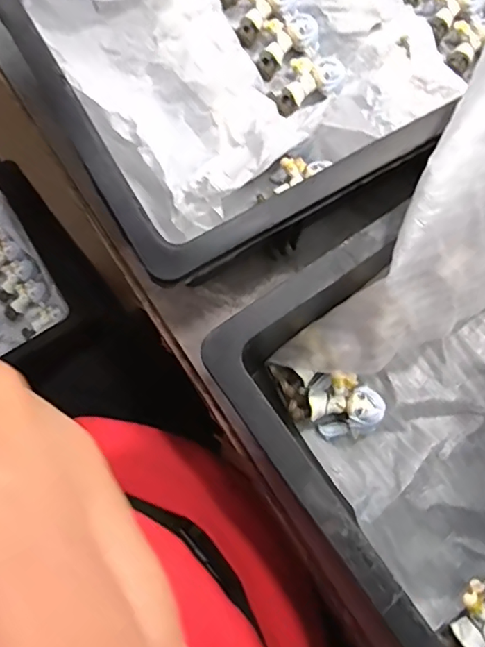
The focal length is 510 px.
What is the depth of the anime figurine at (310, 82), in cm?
39.2
